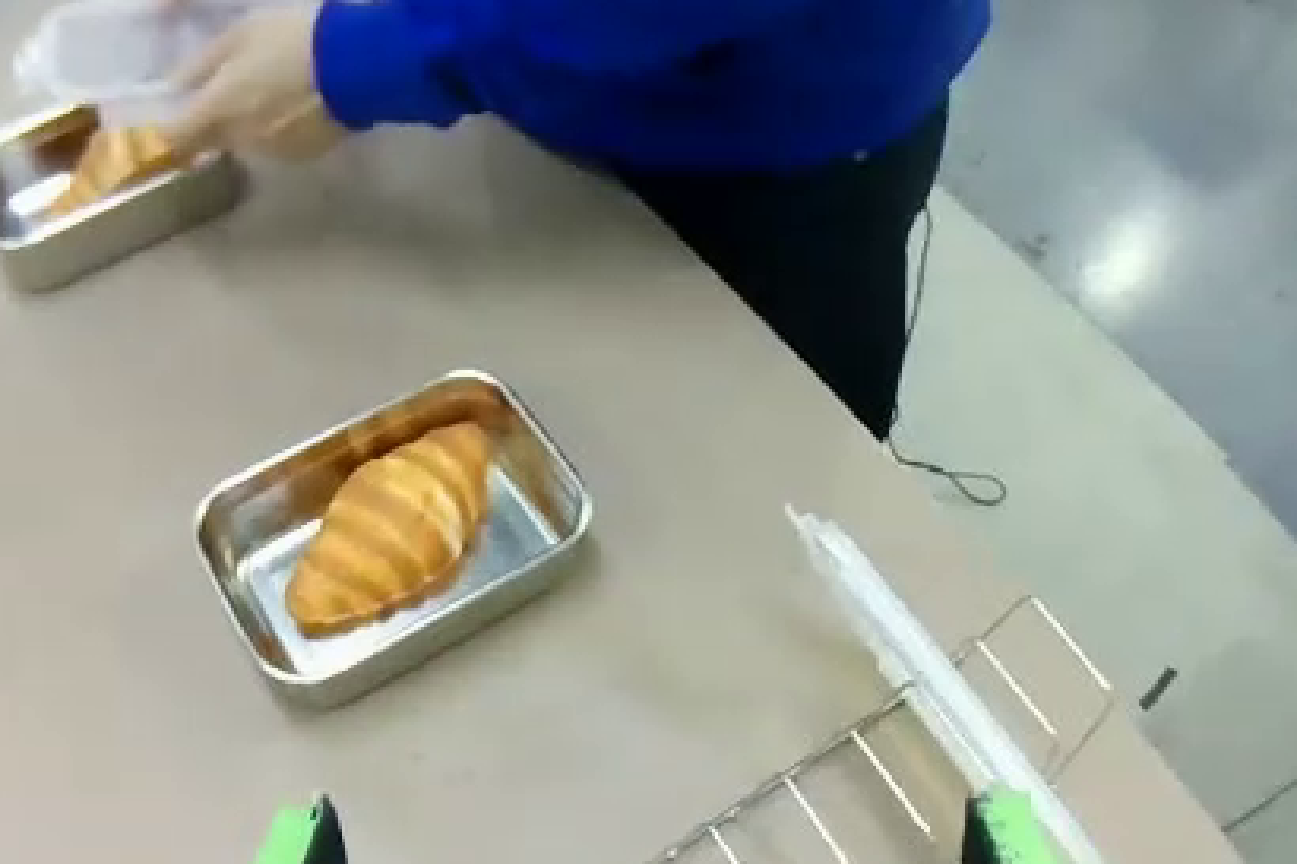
- To push the croissant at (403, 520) out of the shot without it ever being centred, should the camera turn left or right?
- Right
- Viewed in portrait after an anticlockwise quarter-turn, does the croissant lie toward the bottom or top?
- Bottom
